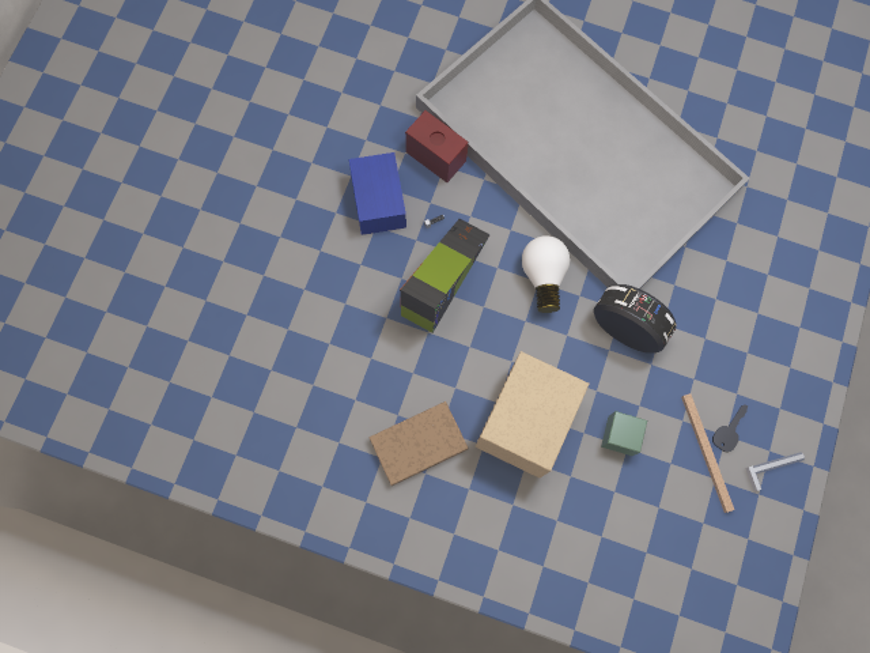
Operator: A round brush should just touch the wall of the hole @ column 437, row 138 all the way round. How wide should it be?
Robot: 18 millimeters
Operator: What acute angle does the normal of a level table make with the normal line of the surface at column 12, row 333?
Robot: 0 degrees
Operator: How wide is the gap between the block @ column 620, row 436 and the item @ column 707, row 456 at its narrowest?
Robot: 55 millimeters
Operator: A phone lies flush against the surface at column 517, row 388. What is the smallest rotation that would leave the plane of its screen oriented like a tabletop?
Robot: 0 degrees
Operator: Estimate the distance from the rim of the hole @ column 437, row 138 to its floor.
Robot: 4 millimeters
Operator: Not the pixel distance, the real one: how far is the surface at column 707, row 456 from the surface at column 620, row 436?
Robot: 104 millimeters
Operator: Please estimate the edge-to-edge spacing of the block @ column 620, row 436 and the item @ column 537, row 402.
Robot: 41 millimeters
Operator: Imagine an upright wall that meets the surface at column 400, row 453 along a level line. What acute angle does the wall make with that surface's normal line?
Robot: 0 degrees
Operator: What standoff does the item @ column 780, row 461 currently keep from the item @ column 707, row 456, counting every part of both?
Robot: 29 millimeters
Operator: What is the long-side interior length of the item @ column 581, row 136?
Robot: 330 millimeters
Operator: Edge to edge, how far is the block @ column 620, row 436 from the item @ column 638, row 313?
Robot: 73 millimeters
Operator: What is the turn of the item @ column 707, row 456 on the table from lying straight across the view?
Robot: 74 degrees
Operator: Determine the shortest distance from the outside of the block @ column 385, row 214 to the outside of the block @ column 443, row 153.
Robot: 24 millimeters
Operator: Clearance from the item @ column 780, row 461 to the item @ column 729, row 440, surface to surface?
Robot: 23 millimeters
